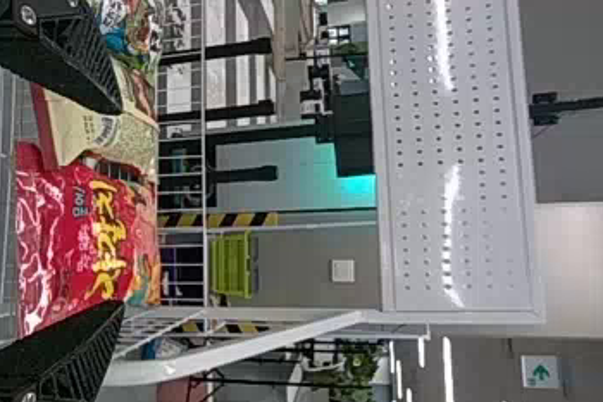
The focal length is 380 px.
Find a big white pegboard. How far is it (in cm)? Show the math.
Pixel: (447, 69)
Opposite edges: (375, 165), (530, 155)
Apparent size = √((530 - 375)² + (165 - 155)²) = 155 px
Real size ≈ 19.7 cm
Depth = focal length × real size / apparent size = 380 × 19.7 / 155 = 48.3 cm
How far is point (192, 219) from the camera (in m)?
2.301
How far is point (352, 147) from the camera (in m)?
1.518
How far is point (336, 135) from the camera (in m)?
1.473
